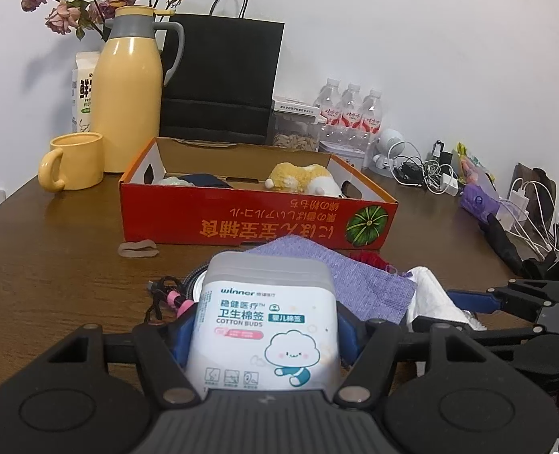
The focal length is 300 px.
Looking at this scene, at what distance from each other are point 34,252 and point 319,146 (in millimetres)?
642

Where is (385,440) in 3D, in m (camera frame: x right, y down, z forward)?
(0.021, 0.041, 0.044)

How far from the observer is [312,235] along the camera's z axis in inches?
13.91

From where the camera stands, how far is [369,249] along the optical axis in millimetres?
387

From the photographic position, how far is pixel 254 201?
12.31 inches

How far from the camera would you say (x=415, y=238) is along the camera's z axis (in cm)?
45.8

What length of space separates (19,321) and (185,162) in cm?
38.2

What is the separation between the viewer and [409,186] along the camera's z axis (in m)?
0.764

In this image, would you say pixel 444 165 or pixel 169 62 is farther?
pixel 444 165

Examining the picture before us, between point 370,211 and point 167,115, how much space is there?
485 mm

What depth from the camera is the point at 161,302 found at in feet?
0.768

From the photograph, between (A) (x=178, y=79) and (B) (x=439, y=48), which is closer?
(A) (x=178, y=79)

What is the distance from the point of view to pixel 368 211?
1.162 feet

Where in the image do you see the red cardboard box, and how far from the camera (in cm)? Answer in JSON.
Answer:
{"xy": [258, 223], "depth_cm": 32.8}

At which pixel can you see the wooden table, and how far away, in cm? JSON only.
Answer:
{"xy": [41, 271], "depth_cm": 23.0}

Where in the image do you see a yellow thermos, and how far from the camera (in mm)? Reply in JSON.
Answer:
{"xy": [129, 91], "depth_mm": 428}

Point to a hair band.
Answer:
(137,249)

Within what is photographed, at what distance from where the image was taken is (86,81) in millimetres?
460

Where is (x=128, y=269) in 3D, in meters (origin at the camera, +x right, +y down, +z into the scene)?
(-0.148, 0.042, 0.266)

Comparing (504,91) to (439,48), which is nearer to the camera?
(439,48)

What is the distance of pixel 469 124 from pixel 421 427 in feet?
3.577
